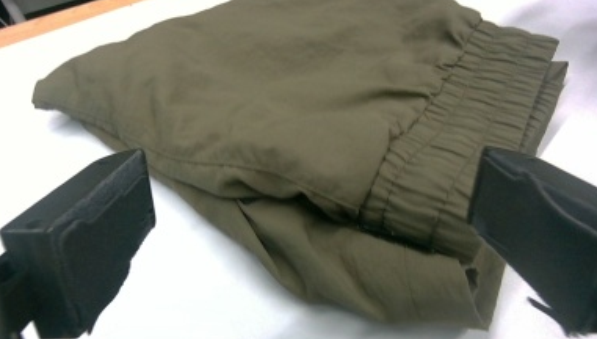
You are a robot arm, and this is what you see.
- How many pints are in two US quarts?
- Four pints
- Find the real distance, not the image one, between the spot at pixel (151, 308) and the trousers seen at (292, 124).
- Somewhere around 9.9 centimetres.
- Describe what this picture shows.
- A folded olive-green garment with a gathered elastic band lies on a white surface, with dark gripper fingers on either side.
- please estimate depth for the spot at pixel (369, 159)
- About 13.8 centimetres.
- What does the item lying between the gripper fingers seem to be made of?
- Woven fabric
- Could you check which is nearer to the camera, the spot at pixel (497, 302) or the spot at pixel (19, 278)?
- The spot at pixel (19, 278) is the nearer one.
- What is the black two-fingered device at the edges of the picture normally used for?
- It is used for gripping and picking up objects.
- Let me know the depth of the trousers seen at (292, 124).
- It's 14.9 centimetres away.
